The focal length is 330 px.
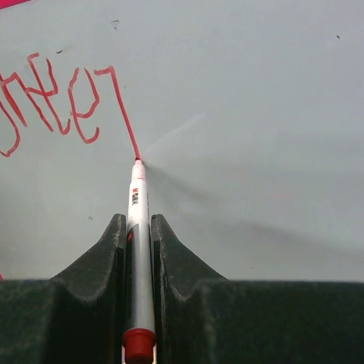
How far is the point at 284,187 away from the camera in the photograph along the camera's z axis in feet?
0.628

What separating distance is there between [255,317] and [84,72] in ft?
0.593

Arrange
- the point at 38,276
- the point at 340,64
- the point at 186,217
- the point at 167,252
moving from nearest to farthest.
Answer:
the point at 167,252 → the point at 340,64 → the point at 186,217 → the point at 38,276

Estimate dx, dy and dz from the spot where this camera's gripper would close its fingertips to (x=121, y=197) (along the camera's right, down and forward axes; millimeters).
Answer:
(-24, -17, 81)

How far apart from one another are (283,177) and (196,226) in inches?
2.59

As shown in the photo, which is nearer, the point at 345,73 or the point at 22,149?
the point at 345,73

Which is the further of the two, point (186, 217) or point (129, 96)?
point (186, 217)

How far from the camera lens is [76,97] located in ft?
0.636

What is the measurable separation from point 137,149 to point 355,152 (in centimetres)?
11.7

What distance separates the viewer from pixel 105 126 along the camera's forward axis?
0.653 feet

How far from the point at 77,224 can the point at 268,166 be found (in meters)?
0.151

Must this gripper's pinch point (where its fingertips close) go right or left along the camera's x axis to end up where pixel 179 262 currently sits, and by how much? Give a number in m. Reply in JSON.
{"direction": "right", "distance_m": 0.018}

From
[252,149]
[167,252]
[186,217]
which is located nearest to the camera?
[167,252]

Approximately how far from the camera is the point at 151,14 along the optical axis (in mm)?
160

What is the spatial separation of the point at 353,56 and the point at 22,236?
275 mm

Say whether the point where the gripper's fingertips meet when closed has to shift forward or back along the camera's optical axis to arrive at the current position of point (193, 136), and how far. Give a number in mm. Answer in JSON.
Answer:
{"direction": "forward", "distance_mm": 42}

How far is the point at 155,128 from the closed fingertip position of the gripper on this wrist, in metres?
0.075

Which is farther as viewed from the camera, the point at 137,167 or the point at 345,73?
the point at 137,167

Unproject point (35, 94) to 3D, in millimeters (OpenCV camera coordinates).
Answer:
(-93, -55, 200)

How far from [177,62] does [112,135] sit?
62mm

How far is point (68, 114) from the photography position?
20.2cm

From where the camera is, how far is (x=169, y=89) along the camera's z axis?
177 millimetres

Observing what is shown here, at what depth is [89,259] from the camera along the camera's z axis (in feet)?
0.305

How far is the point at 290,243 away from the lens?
210 mm

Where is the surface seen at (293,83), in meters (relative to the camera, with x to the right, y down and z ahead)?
(0.052, -0.046, 0.162)

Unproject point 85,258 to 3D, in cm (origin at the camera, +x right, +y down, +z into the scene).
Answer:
(-2.8, 2.2, 9.3)

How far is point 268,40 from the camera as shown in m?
0.154
